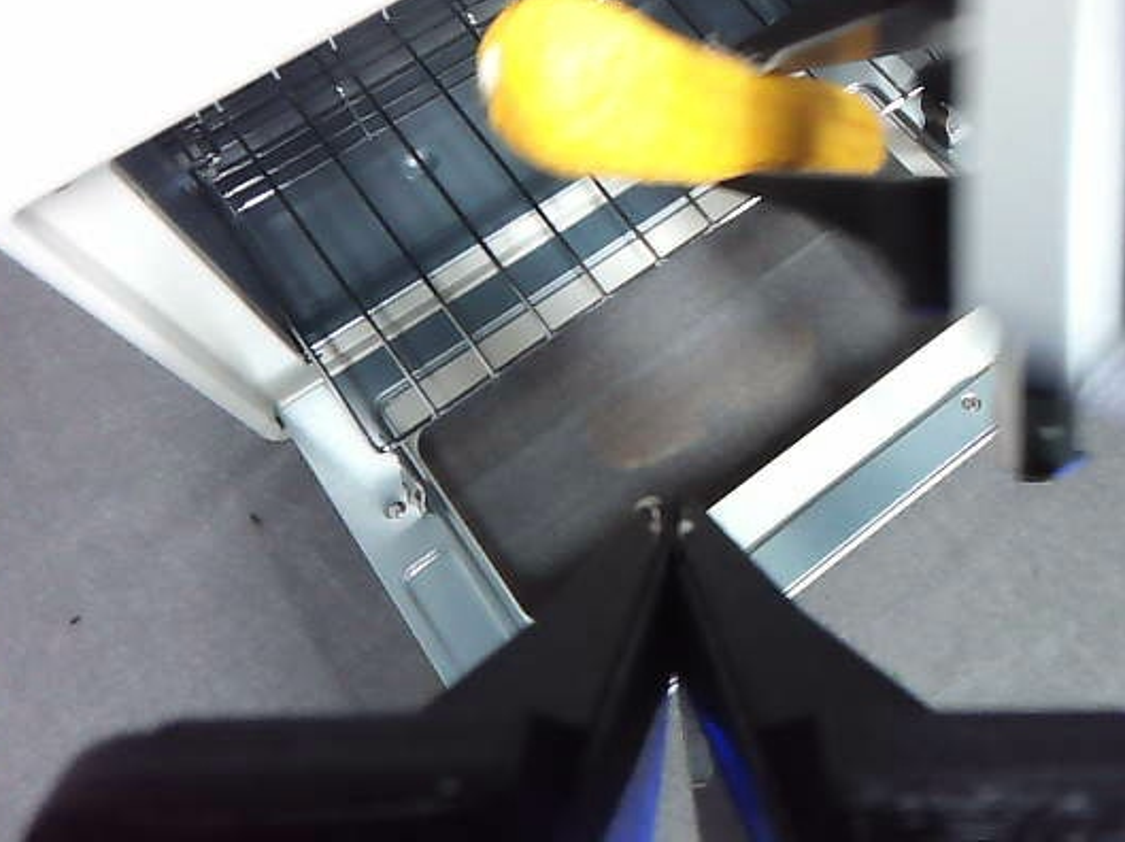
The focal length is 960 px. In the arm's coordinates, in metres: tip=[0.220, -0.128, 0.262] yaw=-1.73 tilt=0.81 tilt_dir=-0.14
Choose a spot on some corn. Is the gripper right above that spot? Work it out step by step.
Corn: at (596, 92)
Going straight down, the gripper lands at: (694, 720)
Gap right in the picture ≈ -0.015 m
Gap up in the picture ≈ 0.096 m
Picture right, in the arm's axes = (cos(yaw), sin(yaw)) = (cos(-1.73), sin(-1.73)) = (-0.159, -0.987)
Picture up, in the arm's axes = (-sin(yaw), cos(yaw)) = (0.987, -0.159)
Move = gap right × picture right + gap up × picture up = -0.015 × (-0.159, -0.987) + 0.096 × (0.987, -0.159) = (0.097, 0.000) m
Target = tip + move = (0.220, -0.128) + (0.097, 0.000) = (0.317, -0.128) m
Distance to move = √(0.097² + 0.000²) = 0.097 m
Lined up (within 0.02 m)? 0.097 ≥ 0.02, so no
